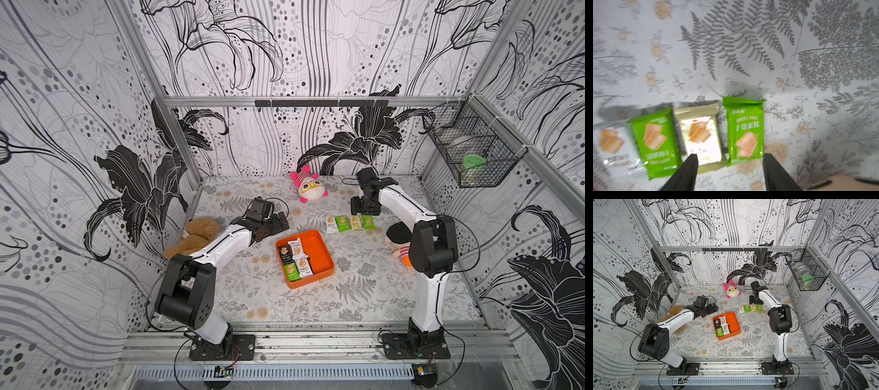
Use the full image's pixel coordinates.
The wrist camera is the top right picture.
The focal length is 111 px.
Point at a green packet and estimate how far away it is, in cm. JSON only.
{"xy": [745, 131], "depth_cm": 13.4}
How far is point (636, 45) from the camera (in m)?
0.13
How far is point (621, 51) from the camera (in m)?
0.14
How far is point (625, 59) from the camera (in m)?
0.14
